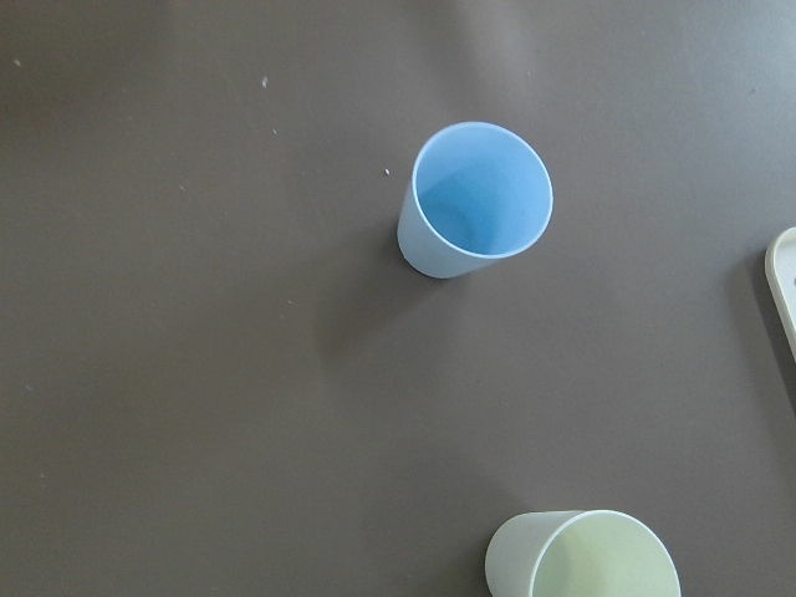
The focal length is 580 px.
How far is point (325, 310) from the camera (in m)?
0.348
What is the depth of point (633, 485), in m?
0.363
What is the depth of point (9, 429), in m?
0.296
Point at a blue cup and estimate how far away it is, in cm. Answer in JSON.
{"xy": [479, 193], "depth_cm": 35.8}
